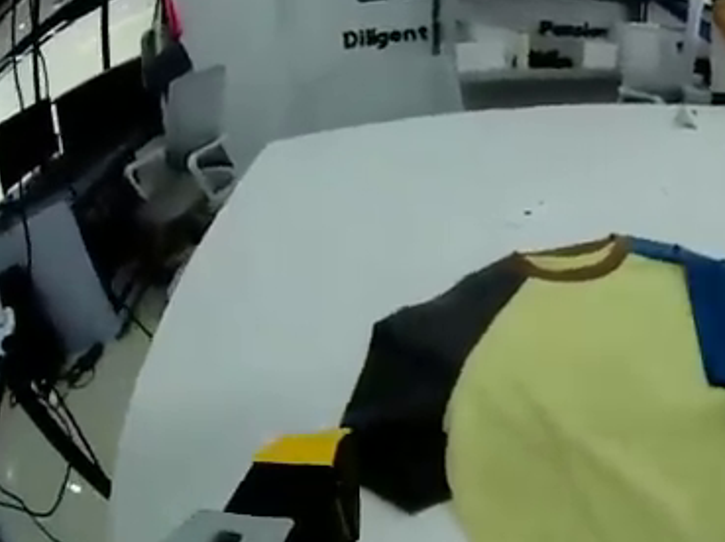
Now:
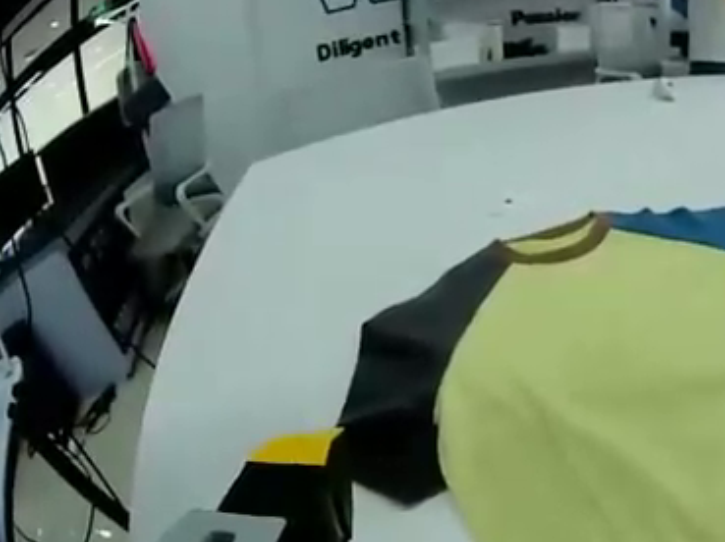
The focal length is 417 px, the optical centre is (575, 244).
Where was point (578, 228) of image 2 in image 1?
[597, 249]
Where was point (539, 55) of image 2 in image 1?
[564, 68]
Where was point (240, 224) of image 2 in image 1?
[252, 206]
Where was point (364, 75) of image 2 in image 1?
[388, 68]
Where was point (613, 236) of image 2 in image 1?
[632, 261]
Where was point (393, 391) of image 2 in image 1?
[402, 396]
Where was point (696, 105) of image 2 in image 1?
[717, 135]
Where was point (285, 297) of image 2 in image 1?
[295, 285]
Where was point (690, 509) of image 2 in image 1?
[689, 537]
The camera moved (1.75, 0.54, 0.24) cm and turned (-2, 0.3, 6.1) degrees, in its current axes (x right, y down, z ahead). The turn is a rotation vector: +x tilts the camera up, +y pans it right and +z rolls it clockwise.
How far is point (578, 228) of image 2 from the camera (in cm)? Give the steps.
Same point in image 1: (597, 249)
Lens distortion: small
Without the rotation = (597, 249) rotated by (2, -0.3, -6.1) degrees = (594, 232)
Parallax in x = 594 - 578 = 16 px
Pixels from centre = 594 - 575 = 19 px
Depth = (focal length * move right - pixels from centre * move ahead) / parallax = (417 * 1.75 - 19 * 0.24) / 16 = (729.75 - 4.56) / 16 = 725.19 / 16 = 45.3 cm
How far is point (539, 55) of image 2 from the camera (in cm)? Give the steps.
Same point in image 1: (564, 68)
Lens distortion: too large to triangulate
Depth ~ 208.8 cm
